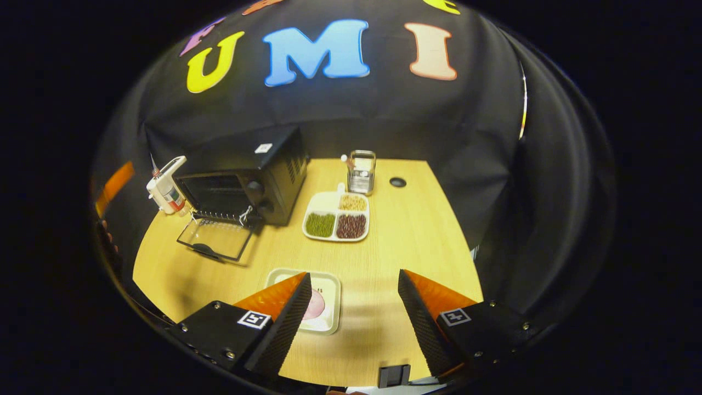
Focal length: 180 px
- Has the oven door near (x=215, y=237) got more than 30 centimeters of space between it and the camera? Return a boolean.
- True
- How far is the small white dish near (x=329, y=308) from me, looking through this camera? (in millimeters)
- Around 269 millimeters
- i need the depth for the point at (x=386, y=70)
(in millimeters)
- Around 373 millimeters
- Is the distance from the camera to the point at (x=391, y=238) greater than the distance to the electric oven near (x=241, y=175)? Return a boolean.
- True
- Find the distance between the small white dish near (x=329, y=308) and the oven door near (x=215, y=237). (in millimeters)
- Around 392 millimeters
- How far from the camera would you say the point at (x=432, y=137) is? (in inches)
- Around 21 inches
